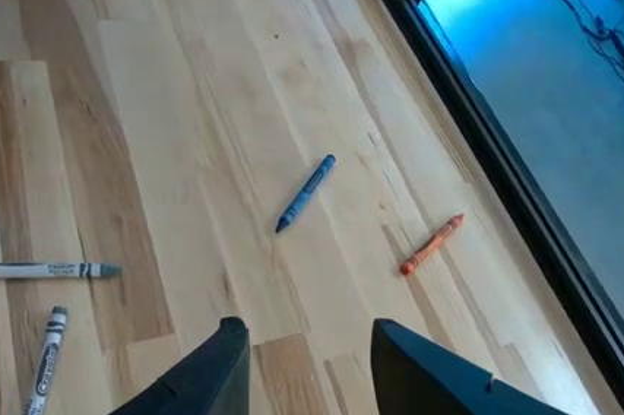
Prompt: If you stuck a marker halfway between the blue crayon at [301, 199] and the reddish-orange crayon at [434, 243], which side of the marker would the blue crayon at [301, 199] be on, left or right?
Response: left

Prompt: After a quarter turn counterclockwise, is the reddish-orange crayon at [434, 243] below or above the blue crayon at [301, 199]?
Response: above

